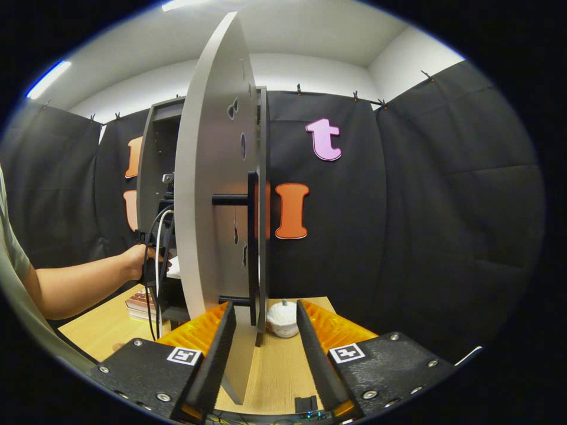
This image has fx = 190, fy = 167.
how far away is pixel (412, 150) from the camera in this shot
Answer in a sentence. It's 80.8cm away.
Can you tell me whether pixel (190, 121) or pixel (283, 287) is closer to the camera? Answer in a sentence. That would be pixel (190, 121).
Measure how far pixel (295, 287) and pixel (136, 151) are from each other. Answer in a sentence. That's roughly 134.8cm.
Taking 120cm as the threshold, is pixel (295, 287) beyond it from the camera? Answer yes or no. No
How far is pixel (190, 121) away from pixel (332, 195)? Tell me briefly. ~92.7cm
